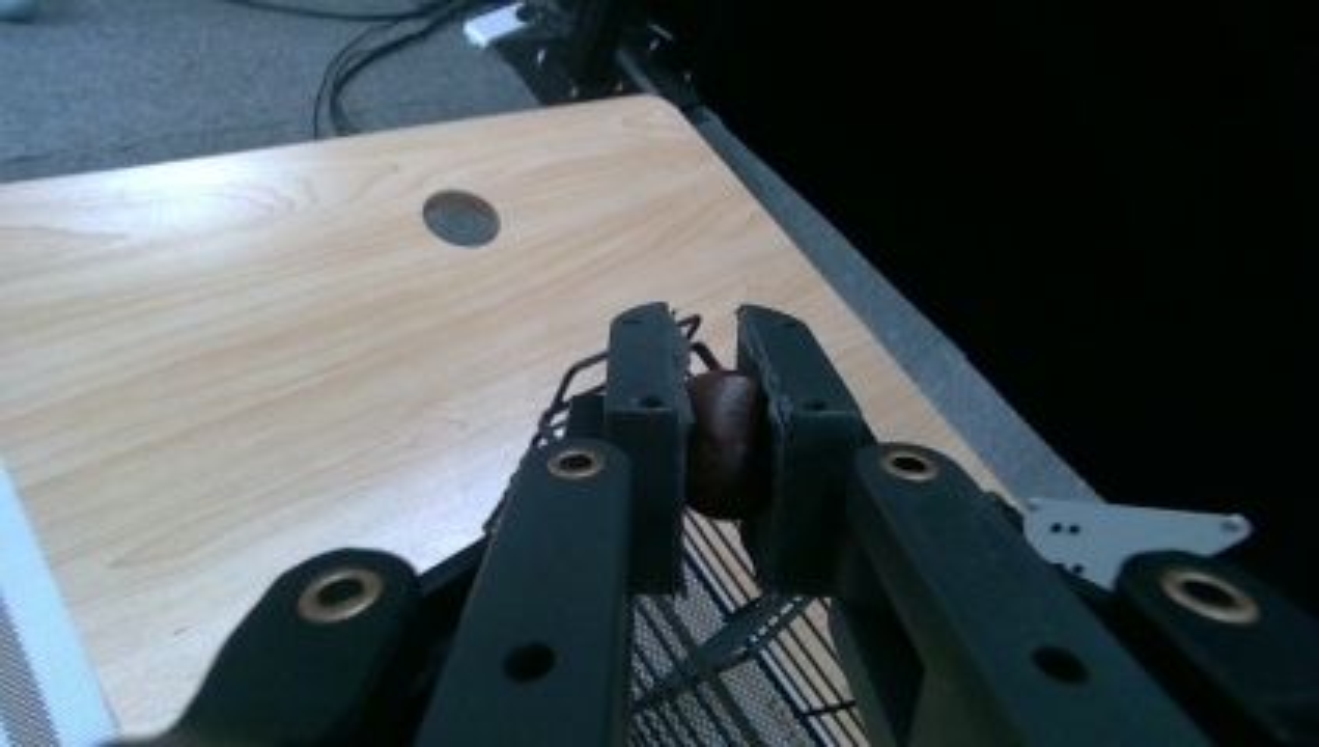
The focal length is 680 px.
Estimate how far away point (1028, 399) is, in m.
1.245
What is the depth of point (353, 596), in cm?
6.1
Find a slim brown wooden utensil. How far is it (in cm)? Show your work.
Position in the image: (720, 440)
Endpoints: (727, 375), (727, 518)
Size in the image = 518 - 375 = 143 px
Actual size ≈ 2.1 cm
Distance from the camera = focal length × actual size / size in the image = 680 × 2.1 / 143 = 10.0 cm
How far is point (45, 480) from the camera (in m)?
0.277
